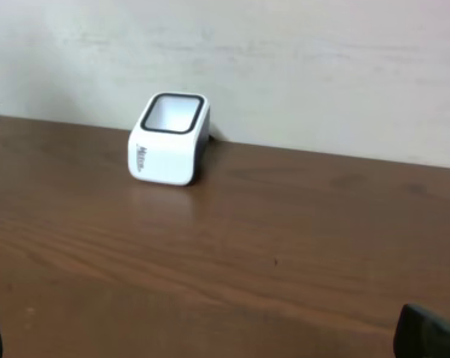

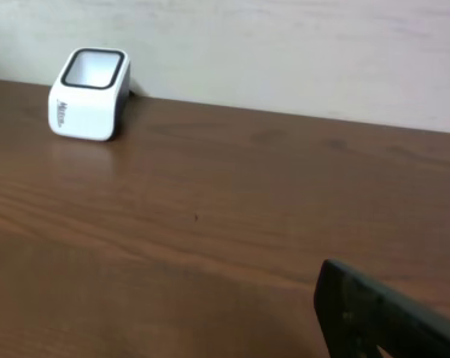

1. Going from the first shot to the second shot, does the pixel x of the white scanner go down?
yes
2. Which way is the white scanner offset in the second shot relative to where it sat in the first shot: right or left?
left
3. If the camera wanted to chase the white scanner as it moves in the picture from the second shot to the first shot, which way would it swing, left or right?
right
